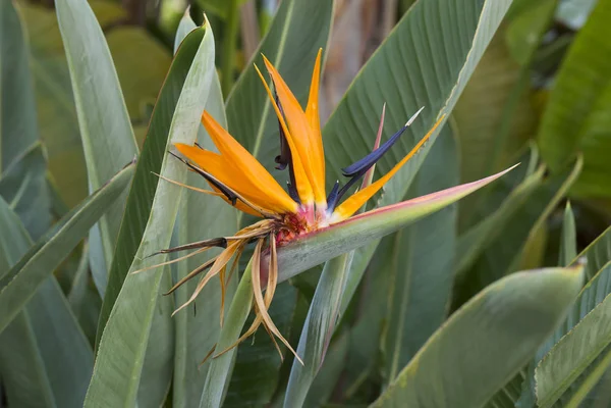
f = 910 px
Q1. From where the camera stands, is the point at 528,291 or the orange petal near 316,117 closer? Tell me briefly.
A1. The nearer one is the point at 528,291.

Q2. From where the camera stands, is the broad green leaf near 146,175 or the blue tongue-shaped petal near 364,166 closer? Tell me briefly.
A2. The nearer one is the blue tongue-shaped petal.

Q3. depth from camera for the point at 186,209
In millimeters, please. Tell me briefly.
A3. I'd say 659 millimetres.

